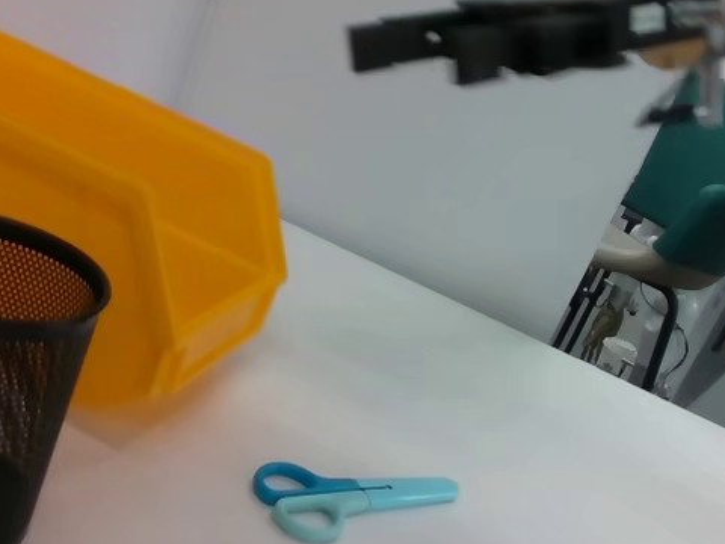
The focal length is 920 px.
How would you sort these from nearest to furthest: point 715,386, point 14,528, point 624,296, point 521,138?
point 14,528 < point 521,138 < point 715,386 < point 624,296

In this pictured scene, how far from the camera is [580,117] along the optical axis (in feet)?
2.511

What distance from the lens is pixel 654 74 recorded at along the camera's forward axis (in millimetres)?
743

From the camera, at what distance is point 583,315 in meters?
2.502

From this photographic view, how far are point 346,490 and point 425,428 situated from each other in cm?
12.1

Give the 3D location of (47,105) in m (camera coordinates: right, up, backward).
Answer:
(-0.178, 0.095, -0.535)

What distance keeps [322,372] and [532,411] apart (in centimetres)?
16.4

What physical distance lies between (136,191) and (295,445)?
0.168 m

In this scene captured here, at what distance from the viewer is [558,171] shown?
781mm

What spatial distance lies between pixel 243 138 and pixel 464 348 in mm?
288

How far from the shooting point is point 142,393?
420 millimetres

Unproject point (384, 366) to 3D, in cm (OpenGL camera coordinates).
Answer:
(1.5, -6.4, -62.4)

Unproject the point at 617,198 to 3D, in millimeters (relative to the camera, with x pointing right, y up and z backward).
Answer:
(216, 62, -776)

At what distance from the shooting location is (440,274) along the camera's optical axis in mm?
828

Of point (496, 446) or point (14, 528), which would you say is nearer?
point (14, 528)

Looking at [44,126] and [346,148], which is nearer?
[44,126]

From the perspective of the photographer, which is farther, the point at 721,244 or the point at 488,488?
the point at 721,244

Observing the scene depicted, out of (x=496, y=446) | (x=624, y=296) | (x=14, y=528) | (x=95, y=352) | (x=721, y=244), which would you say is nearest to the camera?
(x=14, y=528)

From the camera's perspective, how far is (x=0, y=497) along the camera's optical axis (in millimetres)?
321

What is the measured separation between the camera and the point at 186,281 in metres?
0.530

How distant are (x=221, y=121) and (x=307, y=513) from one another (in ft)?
1.599

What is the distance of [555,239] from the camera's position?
31.34 inches

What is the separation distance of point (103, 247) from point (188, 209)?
0.124m
